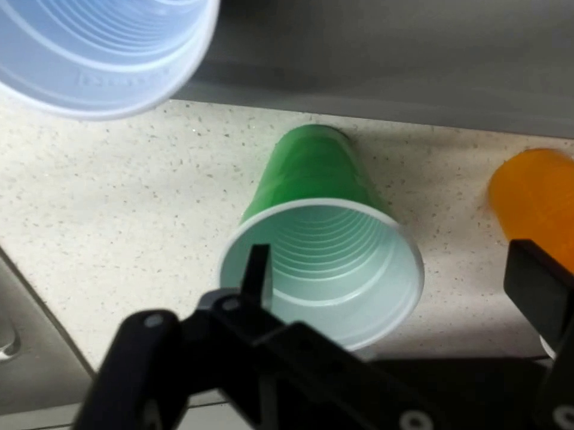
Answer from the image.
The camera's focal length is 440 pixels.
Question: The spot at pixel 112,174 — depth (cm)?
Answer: 30.0cm.

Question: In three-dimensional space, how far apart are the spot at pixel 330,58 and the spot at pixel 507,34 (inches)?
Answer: 3.9in.

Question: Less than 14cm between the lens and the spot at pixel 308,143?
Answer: No.

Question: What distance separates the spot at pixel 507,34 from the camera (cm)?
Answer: 23.7cm.

